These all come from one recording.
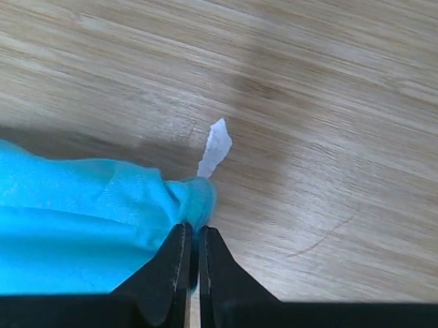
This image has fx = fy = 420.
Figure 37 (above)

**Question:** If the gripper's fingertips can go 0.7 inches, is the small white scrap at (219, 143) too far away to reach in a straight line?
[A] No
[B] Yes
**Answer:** B

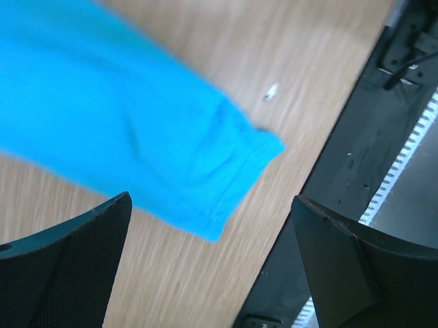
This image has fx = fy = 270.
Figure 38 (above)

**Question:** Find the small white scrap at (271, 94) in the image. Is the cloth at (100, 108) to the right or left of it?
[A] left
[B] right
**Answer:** A

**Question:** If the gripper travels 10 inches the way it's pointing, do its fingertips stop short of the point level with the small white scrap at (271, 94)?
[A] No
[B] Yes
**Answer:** A

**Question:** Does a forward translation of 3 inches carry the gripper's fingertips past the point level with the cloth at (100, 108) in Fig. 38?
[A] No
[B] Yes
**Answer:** A

